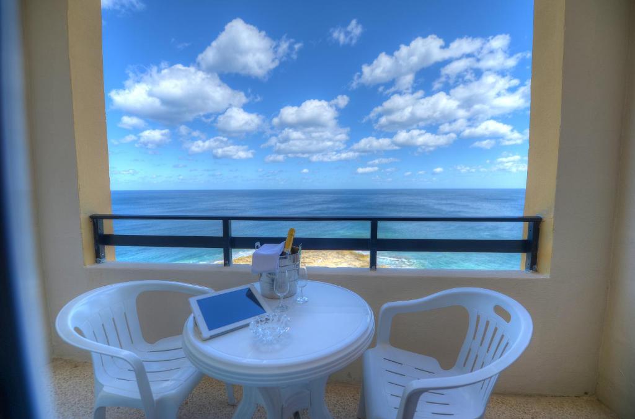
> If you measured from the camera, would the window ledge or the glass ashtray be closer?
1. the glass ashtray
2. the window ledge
1
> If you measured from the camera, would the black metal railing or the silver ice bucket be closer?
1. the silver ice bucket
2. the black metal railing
1
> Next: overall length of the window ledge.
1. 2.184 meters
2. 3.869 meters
1
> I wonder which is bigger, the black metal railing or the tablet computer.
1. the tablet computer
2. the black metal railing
2
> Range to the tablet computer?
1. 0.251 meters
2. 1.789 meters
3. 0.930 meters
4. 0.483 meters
3
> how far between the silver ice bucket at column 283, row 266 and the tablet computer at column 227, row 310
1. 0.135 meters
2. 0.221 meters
2
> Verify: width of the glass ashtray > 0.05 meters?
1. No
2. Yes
2
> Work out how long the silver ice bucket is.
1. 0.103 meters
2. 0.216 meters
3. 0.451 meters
2
